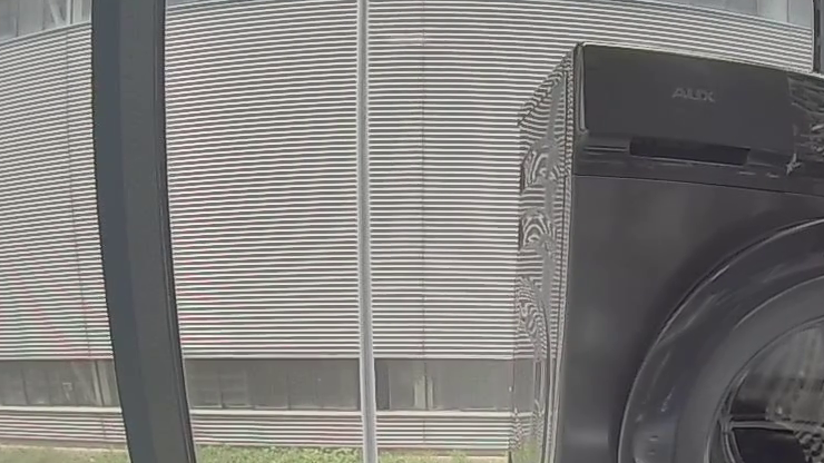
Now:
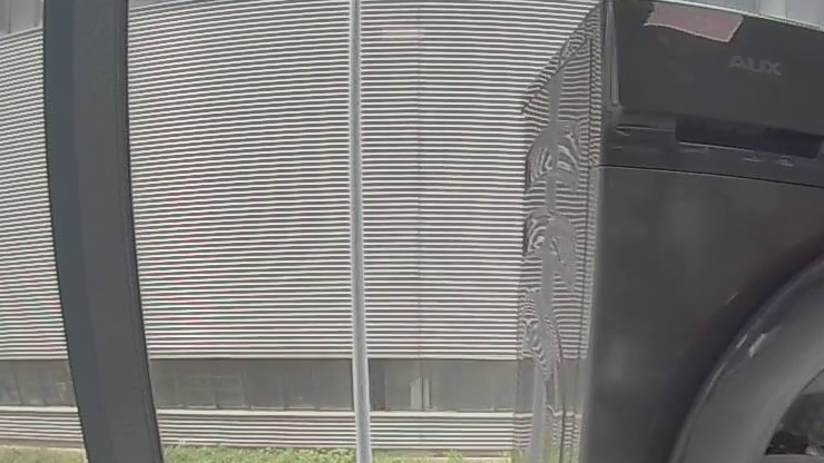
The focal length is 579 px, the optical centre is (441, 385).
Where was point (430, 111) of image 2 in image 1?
[436, 121]
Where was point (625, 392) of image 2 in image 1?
[594, 351]
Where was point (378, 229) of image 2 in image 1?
[390, 226]
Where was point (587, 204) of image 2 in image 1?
[563, 204]
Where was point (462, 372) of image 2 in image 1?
[465, 355]
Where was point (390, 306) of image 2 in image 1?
[400, 295]
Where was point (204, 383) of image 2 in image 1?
[230, 365]
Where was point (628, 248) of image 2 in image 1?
[594, 238]
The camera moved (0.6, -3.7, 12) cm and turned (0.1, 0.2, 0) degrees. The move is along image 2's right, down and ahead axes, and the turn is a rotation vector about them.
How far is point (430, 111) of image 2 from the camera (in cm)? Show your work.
In image 1: (436, 121)
Lens distortion: too large to triangulate
Estimated depth ≈ 95.2 cm
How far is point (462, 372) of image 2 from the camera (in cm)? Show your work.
In image 1: (465, 355)
Lens distortion: small
Without the rotation = (465, 355) rotated by (-0.1, -0.2, 0) degrees = (463, 356)
Shift in y = 356 − 372 = -16 px
Pixels from centre = 356 − 385 = -29 px
Depth = (focal length × move down − pixels from centre × move ahead) / shift = (579 × (-3.7) − (-29) × 12) / (-16) = (-2142.3 − (-348)) / (-16) = -1794.3 / (-16) = 112.1 cm
